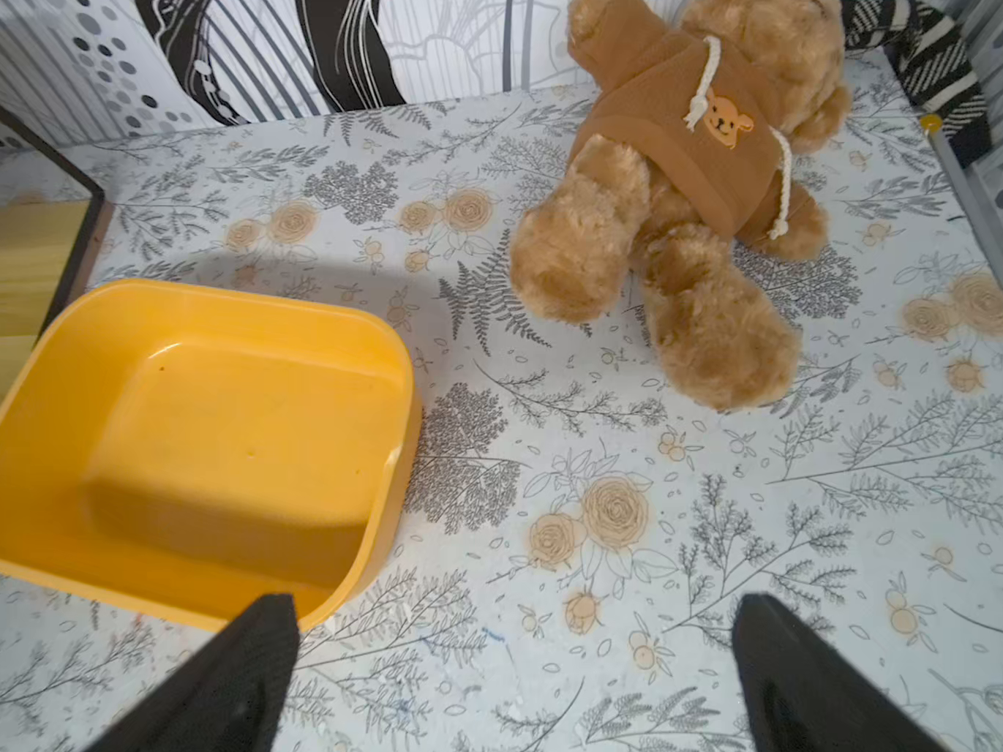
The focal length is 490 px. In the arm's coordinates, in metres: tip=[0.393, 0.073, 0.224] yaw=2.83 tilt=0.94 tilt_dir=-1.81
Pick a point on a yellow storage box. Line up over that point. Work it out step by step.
Yellow storage box: pixel (183, 448)
Going straight down, the gripper lands at: (553, 613)
Gap right in the picture ≈ -0.250 m
Gap up in the picture ≈ 0.092 m
Picture right, in the arm's axes = (cos(yaw), sin(yaw)) = (cos(2.83), sin(2.83)) = (-0.952, 0.307)
Picture up, in the arm's axes = (-sin(yaw), cos(yaw)) = (-0.307, -0.952)
Move = gap right · picture right + gap up · picture up = -0.250 · (-0.952, 0.307) + 0.092 · (-0.307, -0.952) = (0.210, -0.164) m
New position = tip + move = (0.393, 0.073) + (0.210, -0.164) = (0.603, -0.091) m
Length of the move = √(0.210² + (-0.164)²) = 0.266 m
Already lined up (within 0.02 m)? 0.266 ≥ 0.02, so no
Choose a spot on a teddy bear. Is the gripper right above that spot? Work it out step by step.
Teddy bear: pixel (695, 192)
Going straight down, the gripper lands at: (553, 613)
Gap right in the picture ≈ 0.091 m
Gap up in the picture ≈ 0.203 m
Picture right, in the arm's axes = (cos(yaw), sin(yaw)) = (cos(2.83), sin(2.83)) = (-0.952, 0.307)
Picture up, in the arm's axes = (-sin(yaw), cos(yaw)) = (-0.307, -0.952)
Move = gap right · picture right + gap up · picture up = 0.091 · (-0.952, 0.307) + 0.203 · (-0.307, -0.952) = (-0.149, -0.165) m
New position = tip + move = (0.393, 0.073) + (-0.149, -0.165) = (0.244, -0.092) m
Length of the move = √((-0.149)² + (-0.165)²) = 0.222 m
Lined up (within 0.02 m)? 0.222 ≥ 0.02, so no
